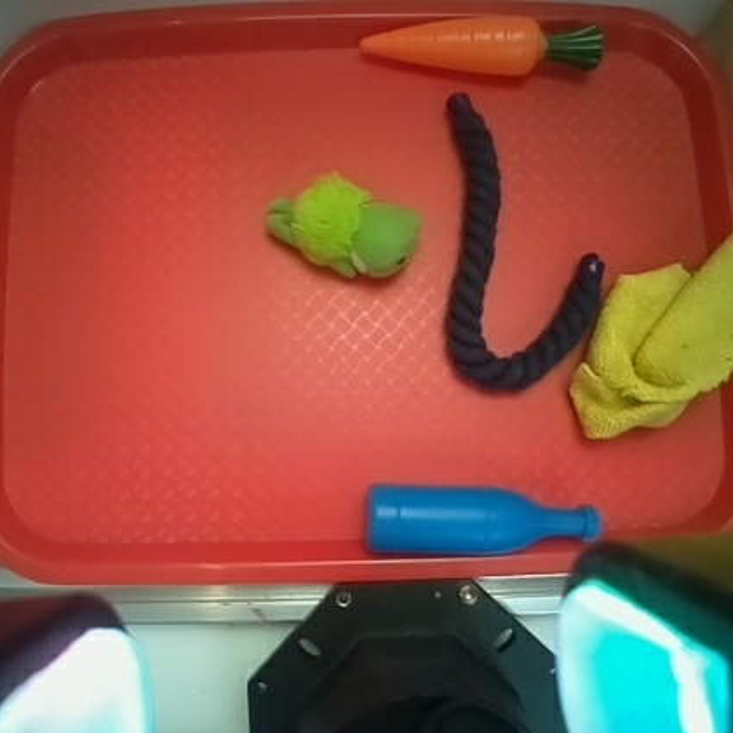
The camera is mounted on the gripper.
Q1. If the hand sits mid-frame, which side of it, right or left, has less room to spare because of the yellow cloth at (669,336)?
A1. right

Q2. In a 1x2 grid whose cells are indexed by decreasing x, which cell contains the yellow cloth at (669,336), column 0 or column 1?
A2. column 0

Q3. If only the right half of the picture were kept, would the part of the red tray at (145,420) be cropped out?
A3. yes

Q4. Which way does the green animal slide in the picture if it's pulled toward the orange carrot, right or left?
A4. right

